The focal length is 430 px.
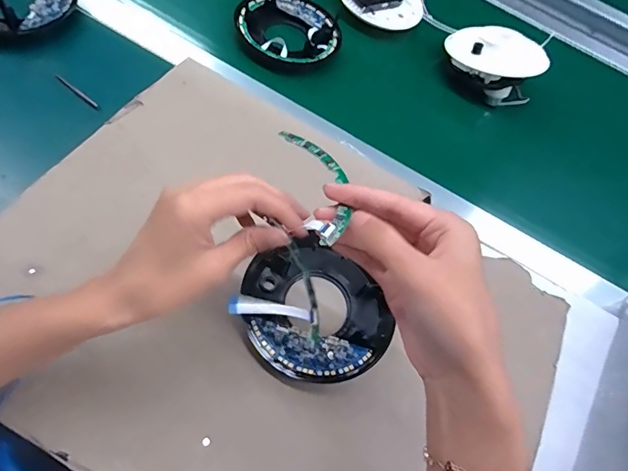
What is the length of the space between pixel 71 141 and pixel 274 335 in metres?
0.26

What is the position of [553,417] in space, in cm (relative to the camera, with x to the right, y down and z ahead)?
(20.8, 15.8, 37.9)

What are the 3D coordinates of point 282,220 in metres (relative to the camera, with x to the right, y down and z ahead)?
(-0.019, -0.009, 0.256)

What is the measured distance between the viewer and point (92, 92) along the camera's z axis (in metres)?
0.43

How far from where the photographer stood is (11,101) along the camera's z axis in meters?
0.40

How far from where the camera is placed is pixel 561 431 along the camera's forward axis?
0.37 metres

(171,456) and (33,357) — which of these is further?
(171,456)

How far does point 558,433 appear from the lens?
14.66 inches

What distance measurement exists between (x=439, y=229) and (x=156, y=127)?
0.31m

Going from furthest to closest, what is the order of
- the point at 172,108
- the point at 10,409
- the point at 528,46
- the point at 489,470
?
the point at 528,46 > the point at 172,108 > the point at 10,409 > the point at 489,470

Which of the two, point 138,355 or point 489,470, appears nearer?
point 489,470

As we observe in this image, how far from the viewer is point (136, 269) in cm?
23.9

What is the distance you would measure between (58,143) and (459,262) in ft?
1.21

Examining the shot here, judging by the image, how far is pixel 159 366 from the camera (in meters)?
0.33

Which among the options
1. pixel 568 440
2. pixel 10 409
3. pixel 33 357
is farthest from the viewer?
pixel 568 440

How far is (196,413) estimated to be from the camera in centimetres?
31.6

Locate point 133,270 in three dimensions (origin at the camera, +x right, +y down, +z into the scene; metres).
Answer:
(-0.101, 0.019, 0.239)

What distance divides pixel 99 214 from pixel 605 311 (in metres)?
0.48

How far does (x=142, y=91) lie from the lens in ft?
1.43

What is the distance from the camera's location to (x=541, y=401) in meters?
0.37

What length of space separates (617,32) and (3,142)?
0.94 meters

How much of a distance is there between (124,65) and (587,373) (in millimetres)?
545

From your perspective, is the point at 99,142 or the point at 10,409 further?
the point at 99,142
